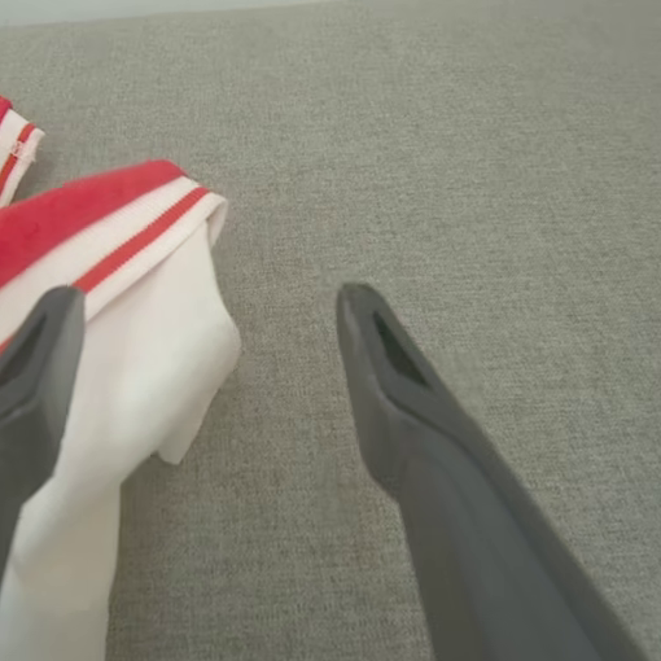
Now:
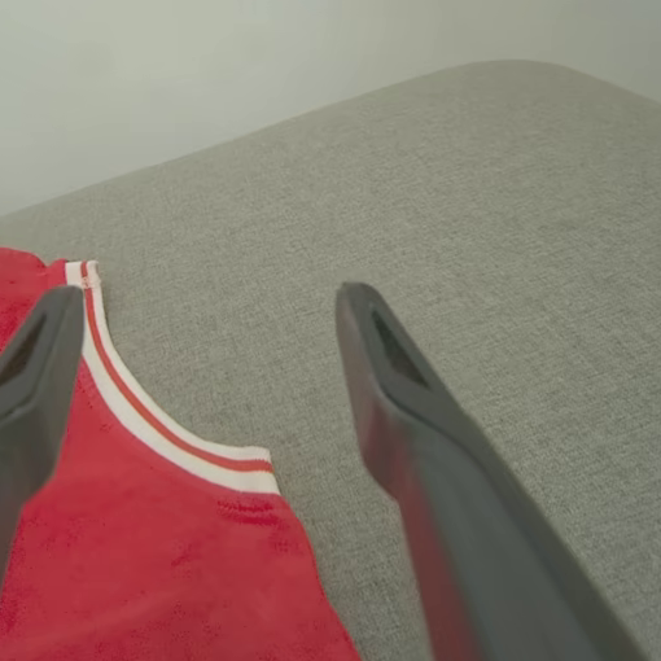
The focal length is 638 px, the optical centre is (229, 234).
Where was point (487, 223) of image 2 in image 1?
[656, 264]
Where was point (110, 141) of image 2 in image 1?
out of view
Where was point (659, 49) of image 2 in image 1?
out of view
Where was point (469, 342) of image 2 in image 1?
[605, 464]
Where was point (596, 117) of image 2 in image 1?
out of view
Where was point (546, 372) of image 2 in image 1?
out of view
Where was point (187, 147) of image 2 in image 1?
out of view
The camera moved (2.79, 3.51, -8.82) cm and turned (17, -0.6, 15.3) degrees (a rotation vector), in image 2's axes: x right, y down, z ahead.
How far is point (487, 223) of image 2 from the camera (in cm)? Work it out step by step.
Same point in image 1: (656, 264)
Lens distortion: small
Corrected for the turn = (656, 264) rotated by (-17, 0.6, -15.3) degrees = (698, 337)
Shift in x = 698 - 487 = 211 px
Pixels from centre = 698 - 229 = 469 px
Depth = (focal length * move right - pixels from centre * move ahead) / shift = (638 * 2.79 - 469 * (-8.82)) / 211 = (1780.02 - (-4136.58)) / 211 = 5916.6 / 211 = 28.0 cm
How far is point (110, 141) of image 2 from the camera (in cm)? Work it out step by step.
Same point in image 1: out of view, so can't triangulate
Depth by eye: about 56.5 cm
